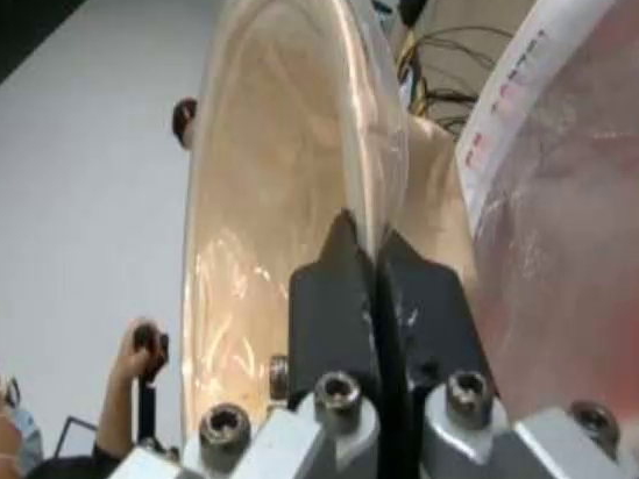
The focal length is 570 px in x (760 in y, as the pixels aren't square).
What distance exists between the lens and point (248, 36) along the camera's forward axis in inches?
7.76

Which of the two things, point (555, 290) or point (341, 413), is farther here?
point (555, 290)

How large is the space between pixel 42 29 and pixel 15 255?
2.253 metres

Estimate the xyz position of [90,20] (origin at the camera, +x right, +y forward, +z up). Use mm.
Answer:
(-2208, 5429, 1587)

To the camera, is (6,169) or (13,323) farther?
(6,169)

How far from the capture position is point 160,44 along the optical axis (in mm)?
5606

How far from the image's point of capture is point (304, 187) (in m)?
0.206

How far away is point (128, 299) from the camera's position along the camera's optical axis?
3.781 meters

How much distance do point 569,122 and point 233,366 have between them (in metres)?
0.275

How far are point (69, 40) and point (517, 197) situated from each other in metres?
5.510

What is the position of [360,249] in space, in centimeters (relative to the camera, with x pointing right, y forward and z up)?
(1.0, 13.4, -0.2)

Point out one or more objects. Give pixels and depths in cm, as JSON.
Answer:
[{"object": "bowl", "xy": [278, 161], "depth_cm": 21.1}]

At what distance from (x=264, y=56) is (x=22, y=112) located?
4952mm

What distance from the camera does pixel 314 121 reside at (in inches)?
7.57

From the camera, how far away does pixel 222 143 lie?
22.3 cm

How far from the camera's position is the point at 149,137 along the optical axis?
4.722m

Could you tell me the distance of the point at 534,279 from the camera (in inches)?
17.03

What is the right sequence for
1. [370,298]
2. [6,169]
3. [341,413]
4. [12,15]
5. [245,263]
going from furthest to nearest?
[12,15] → [6,169] → [245,263] → [370,298] → [341,413]
